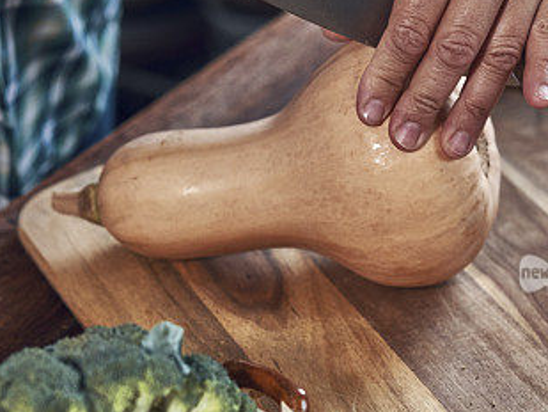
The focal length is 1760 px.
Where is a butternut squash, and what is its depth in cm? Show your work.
Pixel: (302, 189)
Edges: (61, 192), (497, 196)
Size in the image = √((497 - 61)² + (196 - 192)²) = 436 px
Real size ≈ 24.5 cm
Distance from the camera = focal length · real size / size in the image = 1760 · 24.5 / 436 = 98.9 cm
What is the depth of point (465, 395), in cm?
93.8
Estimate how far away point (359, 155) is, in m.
0.968
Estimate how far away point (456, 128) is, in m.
0.954
